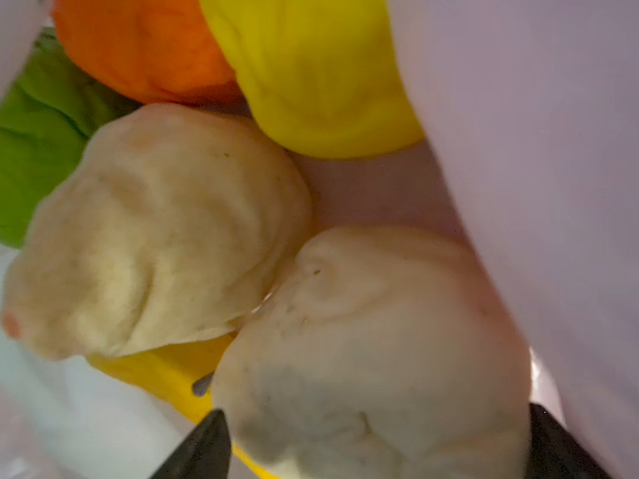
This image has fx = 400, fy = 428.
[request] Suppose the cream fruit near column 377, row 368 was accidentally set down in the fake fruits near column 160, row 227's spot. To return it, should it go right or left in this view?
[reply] right
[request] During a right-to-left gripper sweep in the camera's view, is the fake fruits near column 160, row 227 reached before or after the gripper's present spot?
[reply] after
